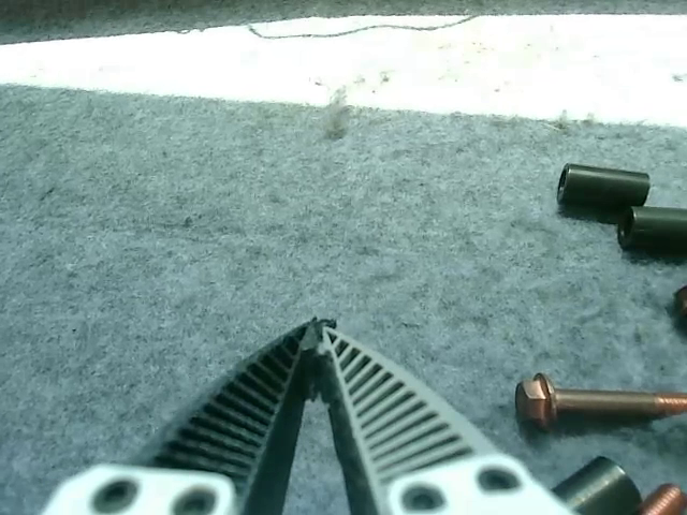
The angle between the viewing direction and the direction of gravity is 32°.
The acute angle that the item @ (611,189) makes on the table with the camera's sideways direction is 16°.
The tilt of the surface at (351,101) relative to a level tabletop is 0°.
